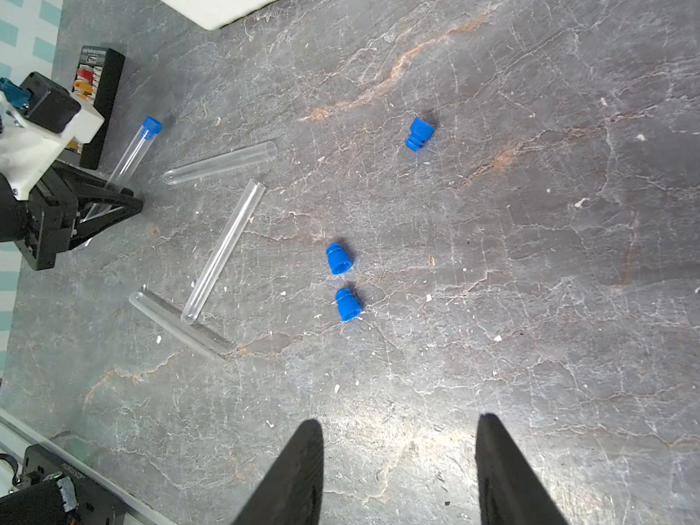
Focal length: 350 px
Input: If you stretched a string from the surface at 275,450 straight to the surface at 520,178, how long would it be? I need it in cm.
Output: ~28.1 cm.
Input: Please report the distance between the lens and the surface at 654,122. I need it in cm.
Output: ~18.1 cm.
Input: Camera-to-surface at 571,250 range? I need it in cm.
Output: ~20.2 cm.
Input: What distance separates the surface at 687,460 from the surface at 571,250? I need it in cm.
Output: ~11.8 cm.
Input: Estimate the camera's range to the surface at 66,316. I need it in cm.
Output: ~51.0 cm.
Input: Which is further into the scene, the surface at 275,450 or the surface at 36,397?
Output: The surface at 36,397.
